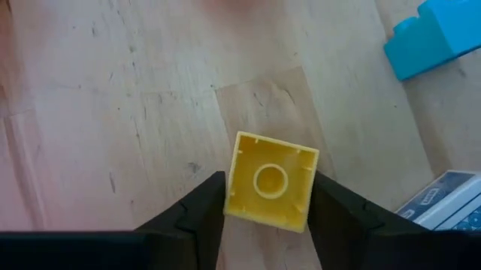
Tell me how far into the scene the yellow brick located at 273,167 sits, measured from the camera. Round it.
About 4 in
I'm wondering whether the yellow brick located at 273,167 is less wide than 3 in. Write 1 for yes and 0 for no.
1
